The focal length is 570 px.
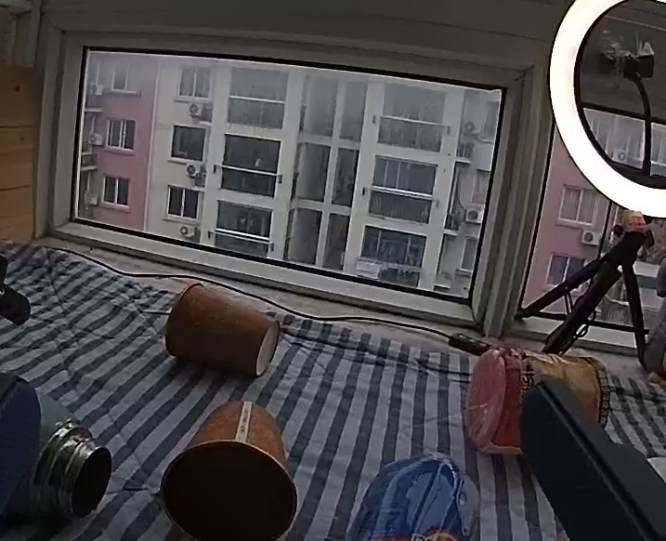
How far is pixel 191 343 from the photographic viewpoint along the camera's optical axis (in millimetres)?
501

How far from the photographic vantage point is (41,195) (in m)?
0.836

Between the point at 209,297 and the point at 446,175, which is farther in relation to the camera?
the point at 446,175

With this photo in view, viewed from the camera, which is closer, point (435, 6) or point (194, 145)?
point (435, 6)

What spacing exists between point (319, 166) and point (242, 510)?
561mm

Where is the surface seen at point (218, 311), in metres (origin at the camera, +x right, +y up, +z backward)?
(-0.101, -0.037, -0.503)

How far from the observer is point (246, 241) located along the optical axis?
0.848 metres

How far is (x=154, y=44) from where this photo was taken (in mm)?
768

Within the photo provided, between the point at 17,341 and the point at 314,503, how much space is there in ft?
1.057

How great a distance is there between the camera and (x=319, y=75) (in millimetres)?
760

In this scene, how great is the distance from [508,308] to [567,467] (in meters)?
0.663

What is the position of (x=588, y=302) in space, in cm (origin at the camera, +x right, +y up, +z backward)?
(29.0, -4.1, -60.7)

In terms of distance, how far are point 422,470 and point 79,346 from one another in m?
0.353

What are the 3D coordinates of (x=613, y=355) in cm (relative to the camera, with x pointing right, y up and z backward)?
(38.1, -12.1, -71.0)

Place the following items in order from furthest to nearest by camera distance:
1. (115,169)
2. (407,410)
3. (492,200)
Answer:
1. (115,169)
2. (492,200)
3. (407,410)

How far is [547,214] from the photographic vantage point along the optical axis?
718 millimetres

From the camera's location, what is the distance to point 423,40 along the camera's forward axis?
2.163 ft

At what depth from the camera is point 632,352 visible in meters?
0.708

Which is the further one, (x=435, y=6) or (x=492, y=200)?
(x=492, y=200)

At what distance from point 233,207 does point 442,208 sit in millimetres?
305

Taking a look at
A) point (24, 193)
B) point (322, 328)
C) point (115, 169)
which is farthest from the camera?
point (115, 169)

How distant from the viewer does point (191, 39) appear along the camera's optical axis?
0.744m

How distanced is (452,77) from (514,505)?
0.525 meters
